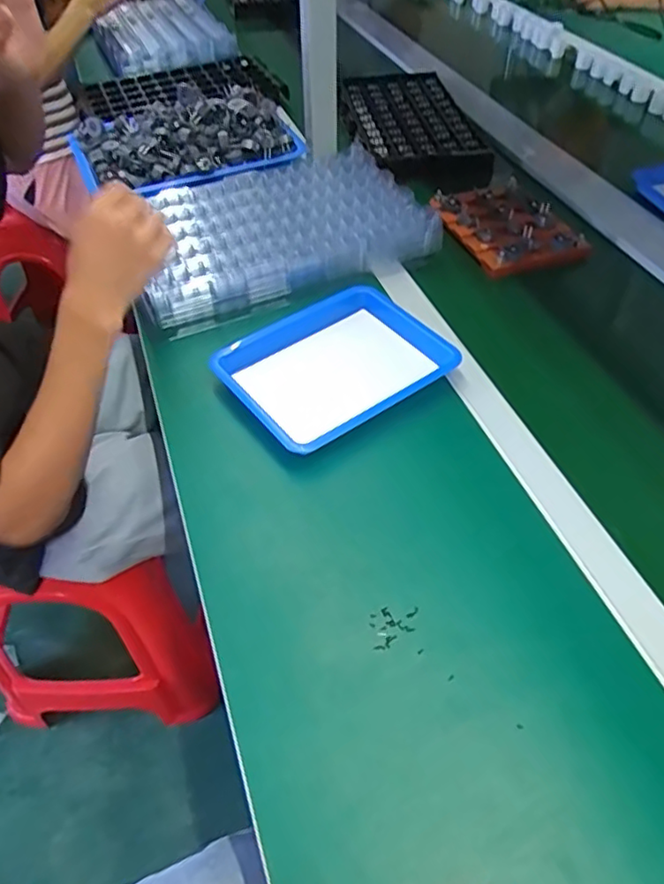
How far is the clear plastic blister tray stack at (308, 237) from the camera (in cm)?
79.9
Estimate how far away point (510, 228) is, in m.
0.825
